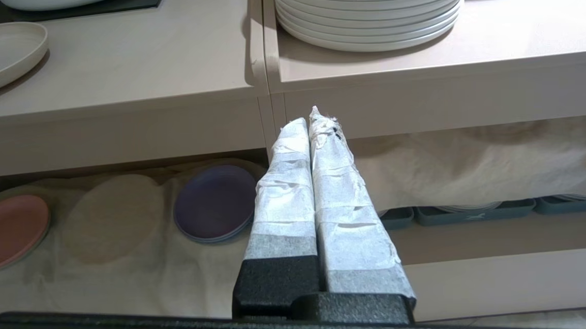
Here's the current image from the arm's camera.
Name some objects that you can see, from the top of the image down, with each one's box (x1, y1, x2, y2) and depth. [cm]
- white plate: [276, 11, 458, 43], 41.0 cm
- white plate: [285, 21, 456, 52], 37.2 cm
- purple plate: [174, 165, 256, 243], 75.2 cm
- gray plastic bin: [415, 199, 536, 226], 72.8 cm

